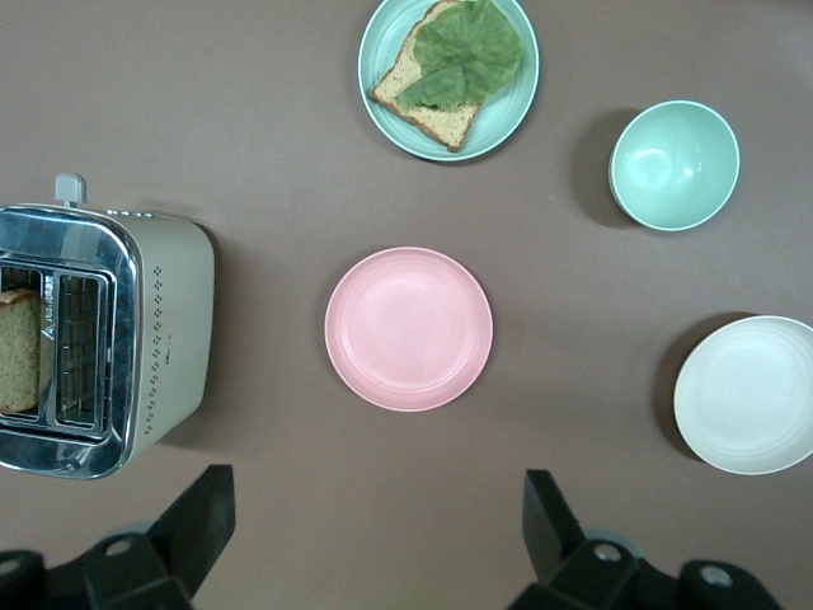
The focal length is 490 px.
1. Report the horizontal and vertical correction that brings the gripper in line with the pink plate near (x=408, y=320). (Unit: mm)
Right 7 millimetres / up 11 millimetres
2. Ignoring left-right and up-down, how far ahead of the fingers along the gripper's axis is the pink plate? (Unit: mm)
About 444 millimetres
